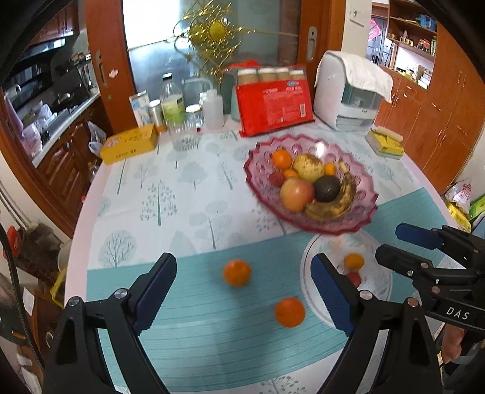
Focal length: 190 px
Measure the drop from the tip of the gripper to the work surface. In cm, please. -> About 16.8 cm
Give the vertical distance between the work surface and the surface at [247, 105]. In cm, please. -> About 10.1 cm
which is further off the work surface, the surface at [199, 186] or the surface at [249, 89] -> The surface at [249, 89]
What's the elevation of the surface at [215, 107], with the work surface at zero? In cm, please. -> About 7.6 cm
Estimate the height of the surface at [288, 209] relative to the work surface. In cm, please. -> About 2.8 cm
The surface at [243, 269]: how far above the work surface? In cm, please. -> About 3.4 cm
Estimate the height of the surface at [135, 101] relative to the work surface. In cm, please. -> About 12.9 cm
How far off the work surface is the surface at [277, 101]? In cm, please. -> About 10.2 cm
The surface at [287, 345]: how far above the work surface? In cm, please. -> About 0.0 cm
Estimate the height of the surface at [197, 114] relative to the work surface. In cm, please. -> About 4.7 cm
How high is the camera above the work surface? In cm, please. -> About 29.3 cm
